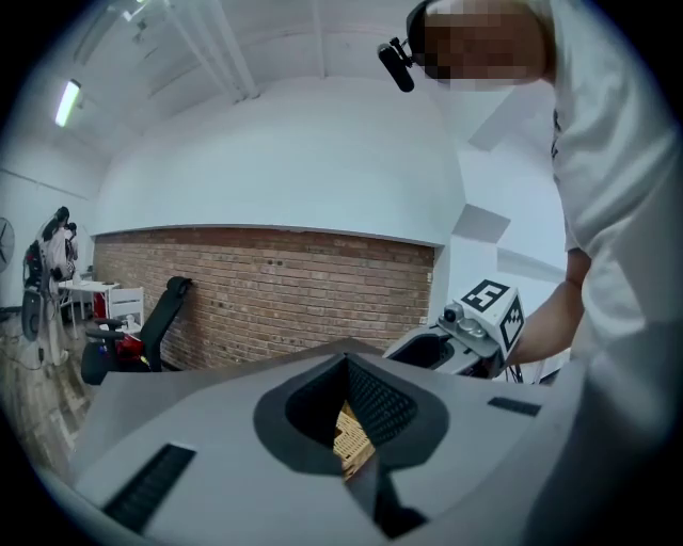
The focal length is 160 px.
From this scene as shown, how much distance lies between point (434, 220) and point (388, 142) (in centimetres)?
63.0

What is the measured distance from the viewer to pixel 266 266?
1021 mm

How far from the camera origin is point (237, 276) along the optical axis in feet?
3.344

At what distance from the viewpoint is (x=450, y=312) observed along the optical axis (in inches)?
7.73

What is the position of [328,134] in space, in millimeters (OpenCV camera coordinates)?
(-100, -965, 910)

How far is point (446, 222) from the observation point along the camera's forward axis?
86.9 centimetres

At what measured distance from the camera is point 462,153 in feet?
2.298

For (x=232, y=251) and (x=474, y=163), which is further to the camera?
(x=232, y=251)

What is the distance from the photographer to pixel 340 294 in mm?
1020

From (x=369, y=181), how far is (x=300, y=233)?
54.7cm

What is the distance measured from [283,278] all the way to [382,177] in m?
0.908

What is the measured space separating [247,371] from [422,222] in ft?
3.776

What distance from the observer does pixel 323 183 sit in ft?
2.954

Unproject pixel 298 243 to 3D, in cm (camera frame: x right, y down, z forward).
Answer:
(-29.0, -19.7, 102.3)

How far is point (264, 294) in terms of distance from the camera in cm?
101.7

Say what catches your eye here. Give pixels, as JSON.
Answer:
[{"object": "box", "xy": [351, 438]}]

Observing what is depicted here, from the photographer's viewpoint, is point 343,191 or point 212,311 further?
point 212,311
